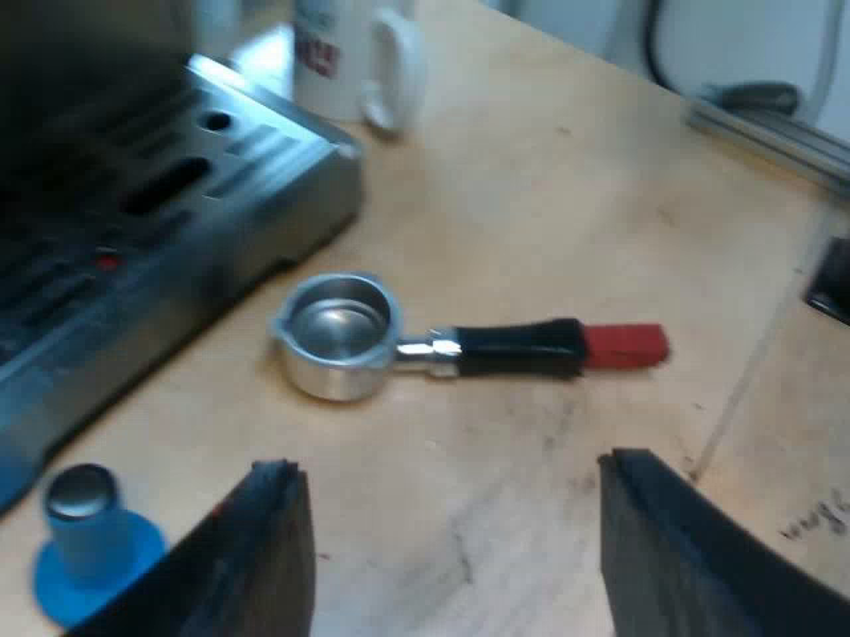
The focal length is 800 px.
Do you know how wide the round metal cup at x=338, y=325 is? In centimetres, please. 6.0 centimetres.
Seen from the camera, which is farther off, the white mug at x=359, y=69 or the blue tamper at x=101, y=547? The white mug.
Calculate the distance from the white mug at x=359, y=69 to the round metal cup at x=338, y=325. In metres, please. 0.208 metres.
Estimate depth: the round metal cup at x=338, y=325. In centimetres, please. 41.3 centimetres.
